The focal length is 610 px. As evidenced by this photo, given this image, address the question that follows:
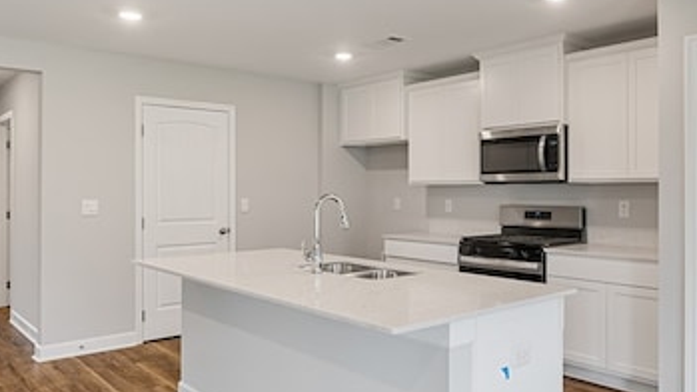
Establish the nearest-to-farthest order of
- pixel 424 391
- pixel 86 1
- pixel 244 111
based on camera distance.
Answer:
1. pixel 424 391
2. pixel 86 1
3. pixel 244 111

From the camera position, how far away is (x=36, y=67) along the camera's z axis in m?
4.65

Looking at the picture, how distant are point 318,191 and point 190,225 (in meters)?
1.40

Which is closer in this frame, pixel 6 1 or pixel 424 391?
pixel 424 391

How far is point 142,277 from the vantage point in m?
5.16

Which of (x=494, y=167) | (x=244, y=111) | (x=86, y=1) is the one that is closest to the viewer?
(x=86, y=1)

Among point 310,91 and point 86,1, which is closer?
point 86,1

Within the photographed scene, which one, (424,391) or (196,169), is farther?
(196,169)

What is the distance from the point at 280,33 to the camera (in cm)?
432

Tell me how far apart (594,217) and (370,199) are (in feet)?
8.51

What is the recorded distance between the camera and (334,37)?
4415 millimetres

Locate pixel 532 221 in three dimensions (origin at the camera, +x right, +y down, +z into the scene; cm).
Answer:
(149, 20, 491)

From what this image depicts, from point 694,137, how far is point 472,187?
8.37ft

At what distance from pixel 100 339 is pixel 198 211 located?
4.30 feet

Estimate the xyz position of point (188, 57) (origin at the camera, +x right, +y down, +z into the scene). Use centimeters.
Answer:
(-133, -116, 513)

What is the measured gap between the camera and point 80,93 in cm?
484

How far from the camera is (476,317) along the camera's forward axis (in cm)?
213

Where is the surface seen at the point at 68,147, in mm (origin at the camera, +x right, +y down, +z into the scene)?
(-2161, -381, 4805)

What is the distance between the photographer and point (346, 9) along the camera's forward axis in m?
3.74

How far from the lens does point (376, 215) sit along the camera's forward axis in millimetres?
6529

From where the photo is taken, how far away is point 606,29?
409 centimetres

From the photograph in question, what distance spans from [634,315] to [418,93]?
2.65 m

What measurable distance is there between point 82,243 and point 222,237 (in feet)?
3.99
